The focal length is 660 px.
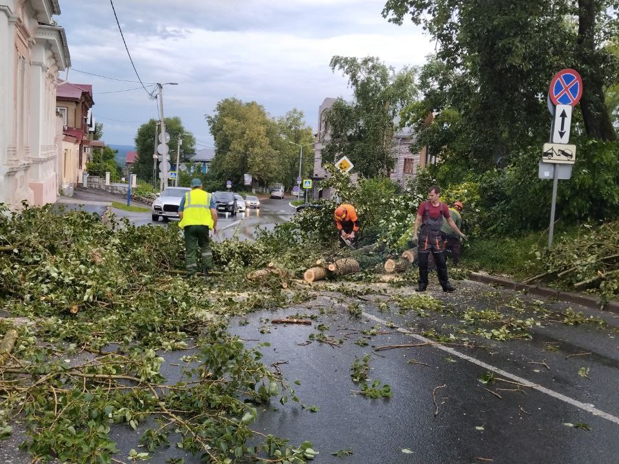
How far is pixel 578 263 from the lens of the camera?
34.6ft

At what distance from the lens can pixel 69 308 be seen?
759 cm

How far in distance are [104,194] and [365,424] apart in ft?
169

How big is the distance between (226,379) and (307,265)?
263 inches

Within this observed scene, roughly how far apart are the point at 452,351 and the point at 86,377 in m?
3.73

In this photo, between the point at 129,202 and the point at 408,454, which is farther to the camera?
the point at 129,202

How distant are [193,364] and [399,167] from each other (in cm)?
4740

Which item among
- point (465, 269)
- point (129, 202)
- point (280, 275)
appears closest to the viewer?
point (280, 275)

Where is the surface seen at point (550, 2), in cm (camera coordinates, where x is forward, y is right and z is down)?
(1395, 495, -474)

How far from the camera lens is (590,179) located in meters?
12.4

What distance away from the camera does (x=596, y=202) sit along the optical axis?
1288cm

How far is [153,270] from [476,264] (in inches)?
258

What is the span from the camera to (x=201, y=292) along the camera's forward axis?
31.1 ft

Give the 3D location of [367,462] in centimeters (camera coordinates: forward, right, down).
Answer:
(416, 36, 144)

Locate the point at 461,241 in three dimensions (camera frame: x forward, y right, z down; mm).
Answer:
(14328, 3230, 213)

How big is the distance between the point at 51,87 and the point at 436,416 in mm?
27589

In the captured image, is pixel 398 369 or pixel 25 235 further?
pixel 25 235

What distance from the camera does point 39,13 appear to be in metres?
19.7

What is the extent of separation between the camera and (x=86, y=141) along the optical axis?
67877mm

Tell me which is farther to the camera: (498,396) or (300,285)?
(300,285)

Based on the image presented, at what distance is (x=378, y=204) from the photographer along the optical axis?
51.3 ft

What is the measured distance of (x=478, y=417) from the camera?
503 centimetres

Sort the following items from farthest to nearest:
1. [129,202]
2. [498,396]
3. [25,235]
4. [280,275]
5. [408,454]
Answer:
1. [129,202]
2. [280,275]
3. [25,235]
4. [498,396]
5. [408,454]
